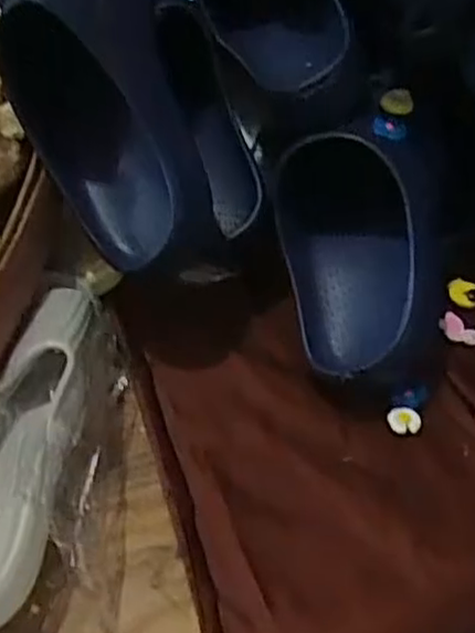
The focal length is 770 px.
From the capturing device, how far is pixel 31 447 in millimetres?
425

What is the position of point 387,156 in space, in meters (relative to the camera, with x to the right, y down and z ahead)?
(0.104, -0.111, 0.541)

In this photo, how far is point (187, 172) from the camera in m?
0.54

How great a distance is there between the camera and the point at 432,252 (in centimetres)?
59.1

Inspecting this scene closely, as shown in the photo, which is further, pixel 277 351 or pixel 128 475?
pixel 277 351

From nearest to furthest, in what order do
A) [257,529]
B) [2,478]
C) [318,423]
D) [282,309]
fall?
[2,478] → [257,529] → [318,423] → [282,309]

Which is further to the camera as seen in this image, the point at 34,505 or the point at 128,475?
the point at 128,475

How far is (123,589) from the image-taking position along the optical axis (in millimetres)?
438

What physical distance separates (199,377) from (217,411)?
33 mm

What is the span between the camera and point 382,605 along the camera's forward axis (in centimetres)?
42.6

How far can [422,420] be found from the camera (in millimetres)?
509

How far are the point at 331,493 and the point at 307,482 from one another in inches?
0.68

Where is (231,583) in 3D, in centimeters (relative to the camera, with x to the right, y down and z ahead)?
(-0.3, 15.3, 43.3)

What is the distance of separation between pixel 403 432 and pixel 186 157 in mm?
239

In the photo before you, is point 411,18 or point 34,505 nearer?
point 34,505

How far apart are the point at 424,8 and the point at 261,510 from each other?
0.36m

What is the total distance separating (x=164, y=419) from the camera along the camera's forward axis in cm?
52.4

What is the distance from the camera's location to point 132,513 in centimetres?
47.6

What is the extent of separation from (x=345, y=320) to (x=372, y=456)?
0.333ft

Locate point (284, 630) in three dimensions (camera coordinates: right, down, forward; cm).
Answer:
(2.5, 16.9, 40.9)

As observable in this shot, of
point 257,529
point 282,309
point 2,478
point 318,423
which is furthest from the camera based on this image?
point 282,309

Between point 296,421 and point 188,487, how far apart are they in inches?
3.46

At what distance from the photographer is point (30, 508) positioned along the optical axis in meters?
0.40
